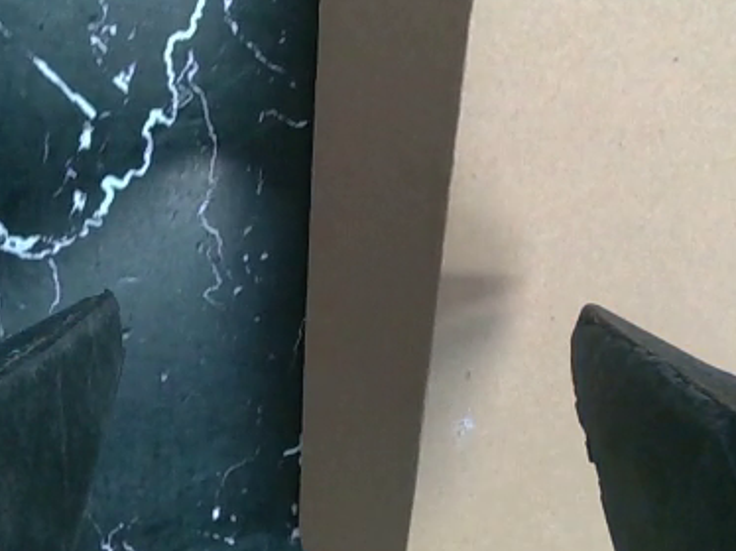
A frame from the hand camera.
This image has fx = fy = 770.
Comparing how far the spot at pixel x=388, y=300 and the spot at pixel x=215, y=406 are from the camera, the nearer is the spot at pixel x=388, y=300.
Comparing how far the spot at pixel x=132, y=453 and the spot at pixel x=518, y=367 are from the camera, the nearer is the spot at pixel x=518, y=367.
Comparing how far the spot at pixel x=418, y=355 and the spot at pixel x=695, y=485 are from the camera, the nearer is the spot at pixel x=695, y=485.
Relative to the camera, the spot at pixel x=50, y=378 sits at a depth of 12 centimeters.
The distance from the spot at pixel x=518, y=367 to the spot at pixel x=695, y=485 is 8 centimeters.
